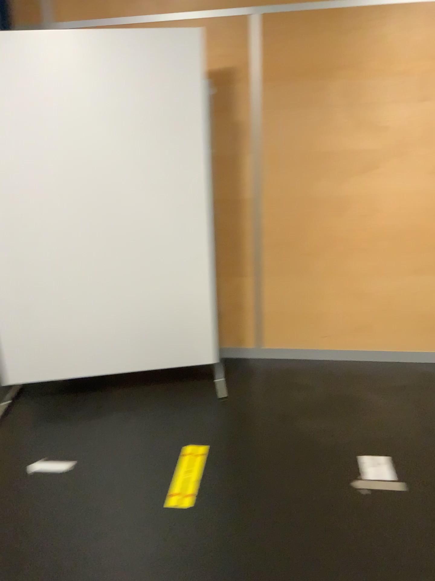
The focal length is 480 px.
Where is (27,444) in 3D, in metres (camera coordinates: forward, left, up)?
(2.41, 0.95, -0.80)

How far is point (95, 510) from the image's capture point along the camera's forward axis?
6.47 feet

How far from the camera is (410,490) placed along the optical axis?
1991mm

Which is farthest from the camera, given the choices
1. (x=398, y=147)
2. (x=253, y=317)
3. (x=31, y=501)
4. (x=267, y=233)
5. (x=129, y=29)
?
(x=253, y=317)

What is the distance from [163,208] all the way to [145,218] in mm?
108

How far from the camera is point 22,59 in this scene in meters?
2.27

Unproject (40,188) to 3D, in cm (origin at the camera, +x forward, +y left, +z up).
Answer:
(247, 90, 49)

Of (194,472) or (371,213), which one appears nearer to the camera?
(194,472)

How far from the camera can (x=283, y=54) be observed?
2660mm

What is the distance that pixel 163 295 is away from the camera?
8.99 ft

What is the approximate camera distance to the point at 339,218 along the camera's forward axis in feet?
9.49

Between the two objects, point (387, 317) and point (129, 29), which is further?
point (387, 317)

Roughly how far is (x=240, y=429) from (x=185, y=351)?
608mm

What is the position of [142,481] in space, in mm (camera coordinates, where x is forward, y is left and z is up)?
(2129, 325, -867)

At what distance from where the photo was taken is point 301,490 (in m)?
2.04

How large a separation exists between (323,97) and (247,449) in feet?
6.31

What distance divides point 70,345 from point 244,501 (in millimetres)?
1323

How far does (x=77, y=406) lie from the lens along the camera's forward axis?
2740mm

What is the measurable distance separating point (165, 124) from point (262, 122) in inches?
24.9

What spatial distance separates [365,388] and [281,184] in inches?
50.8

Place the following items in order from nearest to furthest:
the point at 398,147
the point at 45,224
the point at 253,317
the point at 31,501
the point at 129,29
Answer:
the point at 31,501
the point at 129,29
the point at 45,224
the point at 398,147
the point at 253,317

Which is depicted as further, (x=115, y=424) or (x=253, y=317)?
(x=253, y=317)

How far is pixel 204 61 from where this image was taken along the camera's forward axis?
94.5 inches
